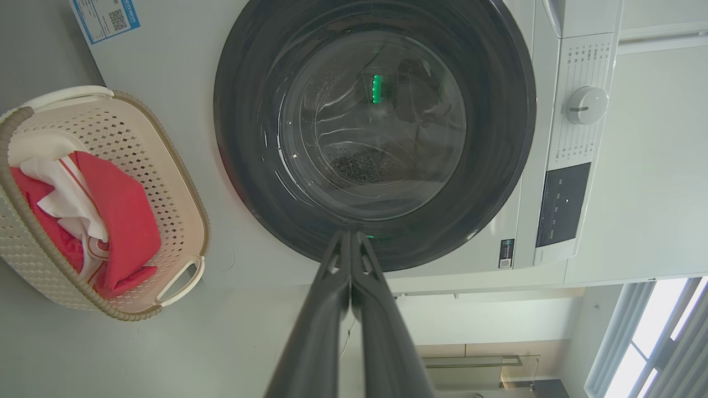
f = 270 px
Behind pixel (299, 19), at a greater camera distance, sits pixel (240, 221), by 6.4 inches.
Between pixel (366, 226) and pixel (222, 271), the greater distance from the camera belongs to pixel (222, 271).
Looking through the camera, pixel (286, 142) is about 15.4 inches away.
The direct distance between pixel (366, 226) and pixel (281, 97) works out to 8.9 inches.
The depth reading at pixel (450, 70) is 13.1 inches.
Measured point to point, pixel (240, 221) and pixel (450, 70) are 15.3 inches apart.
